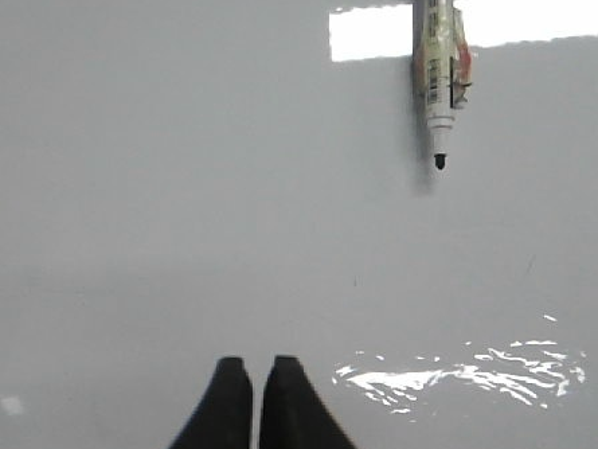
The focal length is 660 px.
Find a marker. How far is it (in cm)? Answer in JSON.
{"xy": [442, 61], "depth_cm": 34.2}
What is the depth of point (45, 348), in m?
0.357
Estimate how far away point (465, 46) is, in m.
0.356
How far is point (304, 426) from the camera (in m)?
0.089
